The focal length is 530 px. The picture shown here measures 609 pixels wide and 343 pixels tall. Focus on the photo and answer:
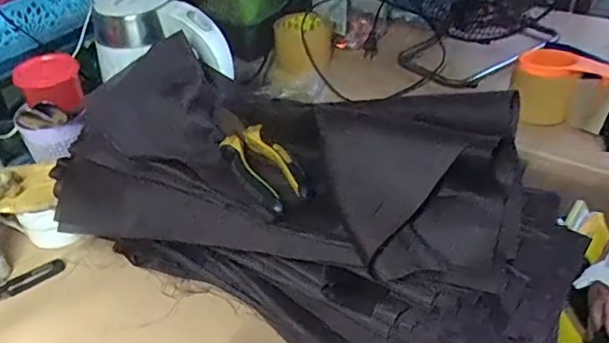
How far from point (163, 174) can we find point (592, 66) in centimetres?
63.2

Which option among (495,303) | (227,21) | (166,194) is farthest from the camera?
(227,21)

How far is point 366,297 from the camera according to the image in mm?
446

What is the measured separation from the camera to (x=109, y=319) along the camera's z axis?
0.547 meters

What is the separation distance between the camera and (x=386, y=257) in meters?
0.425

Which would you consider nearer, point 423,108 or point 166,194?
point 423,108

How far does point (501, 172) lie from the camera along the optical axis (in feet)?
1.414

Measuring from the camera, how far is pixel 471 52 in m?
0.980

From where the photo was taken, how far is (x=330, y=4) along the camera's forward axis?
1.066 metres

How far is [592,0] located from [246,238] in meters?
1.160

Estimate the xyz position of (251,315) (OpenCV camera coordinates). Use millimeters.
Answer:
(-54, 147, 531)

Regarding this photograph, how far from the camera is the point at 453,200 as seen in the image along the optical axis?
0.438 meters

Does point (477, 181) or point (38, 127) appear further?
point (38, 127)

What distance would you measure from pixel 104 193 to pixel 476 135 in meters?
0.368

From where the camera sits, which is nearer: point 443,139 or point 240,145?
point 443,139

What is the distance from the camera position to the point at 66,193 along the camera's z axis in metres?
0.570

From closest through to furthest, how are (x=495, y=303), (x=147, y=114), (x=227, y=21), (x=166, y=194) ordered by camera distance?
(x=495, y=303)
(x=166, y=194)
(x=147, y=114)
(x=227, y=21)

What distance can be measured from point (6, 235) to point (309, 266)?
419mm

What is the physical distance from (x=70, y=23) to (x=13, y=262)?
13.37 inches

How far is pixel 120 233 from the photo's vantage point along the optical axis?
1.739ft

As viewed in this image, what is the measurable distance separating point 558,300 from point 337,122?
0.278m

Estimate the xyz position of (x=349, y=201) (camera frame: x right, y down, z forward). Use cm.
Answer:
(3.9, 2.7, 48.0)

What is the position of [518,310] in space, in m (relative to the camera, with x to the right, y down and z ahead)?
(0.193, 0.127, 0.499)
